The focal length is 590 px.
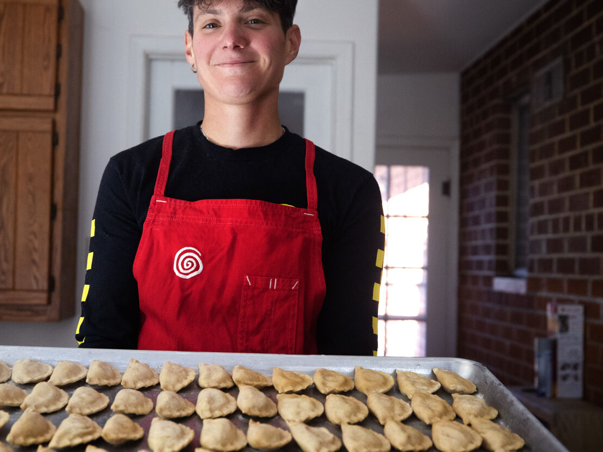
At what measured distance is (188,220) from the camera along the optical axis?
1148mm

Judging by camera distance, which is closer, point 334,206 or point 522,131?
point 334,206

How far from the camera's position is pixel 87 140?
280 centimetres

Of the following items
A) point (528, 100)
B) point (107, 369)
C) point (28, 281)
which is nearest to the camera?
point (107, 369)

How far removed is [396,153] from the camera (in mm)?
4749

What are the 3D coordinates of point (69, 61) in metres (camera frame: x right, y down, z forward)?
(-1.04, -0.74, 2.58)

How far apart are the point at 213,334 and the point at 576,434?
6.75 ft

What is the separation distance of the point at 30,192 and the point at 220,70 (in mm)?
1691

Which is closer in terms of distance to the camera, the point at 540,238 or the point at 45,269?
the point at 45,269

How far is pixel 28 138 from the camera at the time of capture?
2505 mm

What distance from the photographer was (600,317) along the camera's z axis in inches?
108

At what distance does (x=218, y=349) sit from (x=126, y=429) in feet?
1.17

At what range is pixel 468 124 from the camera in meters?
4.52

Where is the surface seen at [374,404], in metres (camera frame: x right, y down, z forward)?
(0.11, 0.28, 0.94)

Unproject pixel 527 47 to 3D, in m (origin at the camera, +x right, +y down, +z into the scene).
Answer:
(1.27, -1.01, 3.58)

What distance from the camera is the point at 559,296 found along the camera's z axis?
314 cm

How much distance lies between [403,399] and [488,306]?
3.28 meters

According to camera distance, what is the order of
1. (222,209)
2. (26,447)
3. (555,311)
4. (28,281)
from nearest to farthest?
(26,447)
(222,209)
(28,281)
(555,311)

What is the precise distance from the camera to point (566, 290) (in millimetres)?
3067

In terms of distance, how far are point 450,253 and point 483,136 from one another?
0.97m

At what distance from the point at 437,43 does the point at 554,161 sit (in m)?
1.22

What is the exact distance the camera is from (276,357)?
3.43 ft

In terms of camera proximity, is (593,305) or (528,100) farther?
(528,100)
